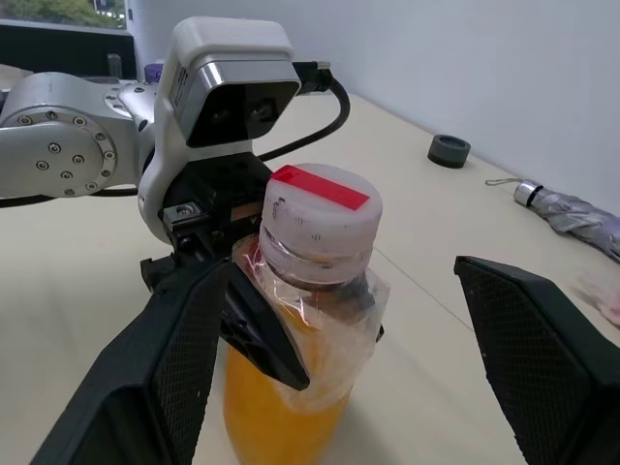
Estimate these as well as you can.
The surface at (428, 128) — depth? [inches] The surface at (428, 128) sits about 31.5 in away.
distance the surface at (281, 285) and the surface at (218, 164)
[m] Straight line: 0.078 m.
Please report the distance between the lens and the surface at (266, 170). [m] The surface at (266, 170) sits about 0.185 m away.
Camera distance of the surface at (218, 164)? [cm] Roughly 18.2 cm from the viewpoint.
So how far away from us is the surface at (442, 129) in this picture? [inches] Maybe 30.5 in.
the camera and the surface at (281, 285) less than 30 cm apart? Yes
